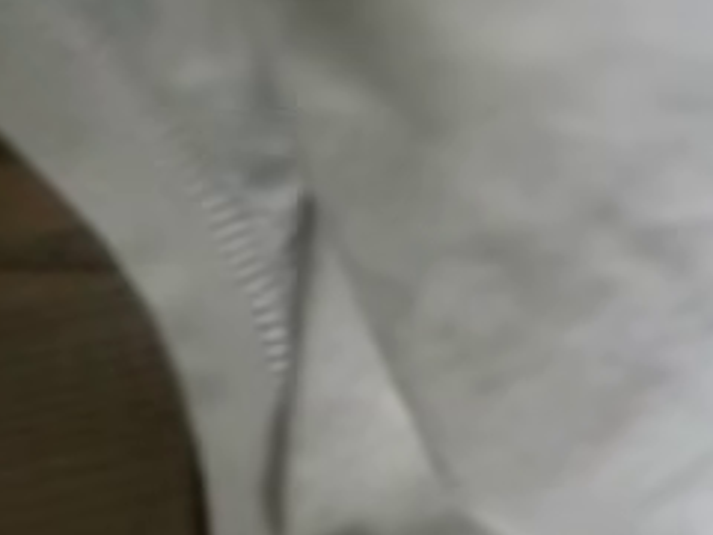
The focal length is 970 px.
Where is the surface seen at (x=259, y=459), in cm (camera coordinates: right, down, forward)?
(-1.8, 3.4, 17.3)

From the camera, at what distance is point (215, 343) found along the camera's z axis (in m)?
0.161

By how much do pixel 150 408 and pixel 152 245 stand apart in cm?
3.1

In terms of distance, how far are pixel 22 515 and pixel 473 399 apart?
3.28 inches

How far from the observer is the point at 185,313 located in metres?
0.158

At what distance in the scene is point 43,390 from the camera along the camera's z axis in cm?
15.9

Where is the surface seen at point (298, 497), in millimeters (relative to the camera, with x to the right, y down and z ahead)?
(-11, 42, 175)

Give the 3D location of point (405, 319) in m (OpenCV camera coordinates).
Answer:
(0.008, 0.009, 0.166)

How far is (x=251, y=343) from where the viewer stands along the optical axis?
0.534ft

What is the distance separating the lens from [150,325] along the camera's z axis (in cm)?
15.7

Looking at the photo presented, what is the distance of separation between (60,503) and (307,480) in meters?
0.044

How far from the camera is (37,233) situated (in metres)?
0.147

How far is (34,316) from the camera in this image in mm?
153

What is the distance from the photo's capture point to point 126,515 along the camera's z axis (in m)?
0.173

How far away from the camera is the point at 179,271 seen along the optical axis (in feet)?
0.506

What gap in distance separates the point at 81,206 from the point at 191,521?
0.065m

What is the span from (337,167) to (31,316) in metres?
0.055
